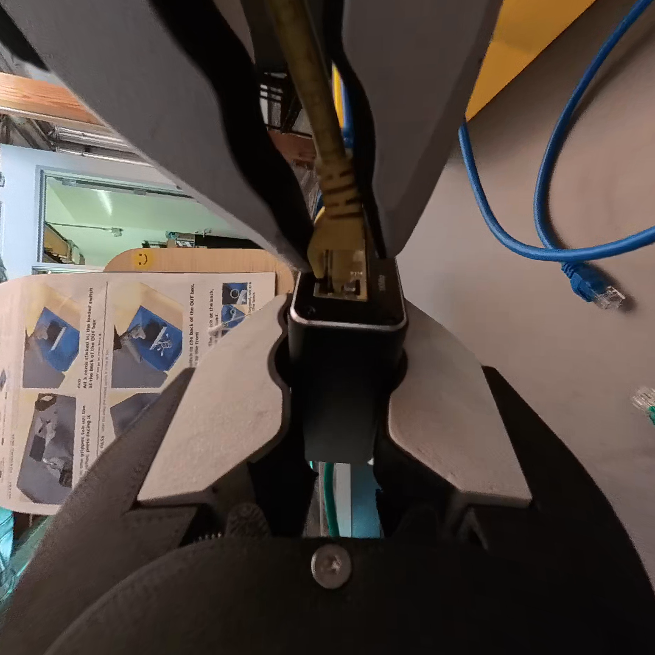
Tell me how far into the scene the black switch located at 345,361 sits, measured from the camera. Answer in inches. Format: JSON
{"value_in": 3.3}
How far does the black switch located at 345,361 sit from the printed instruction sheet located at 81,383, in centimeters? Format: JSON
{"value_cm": 44.7}
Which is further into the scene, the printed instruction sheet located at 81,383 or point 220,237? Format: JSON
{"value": "point 220,237"}
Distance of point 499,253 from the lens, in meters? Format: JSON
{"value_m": 0.275}
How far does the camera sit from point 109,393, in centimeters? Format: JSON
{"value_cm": 41.4}
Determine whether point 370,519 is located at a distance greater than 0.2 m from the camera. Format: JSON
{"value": true}
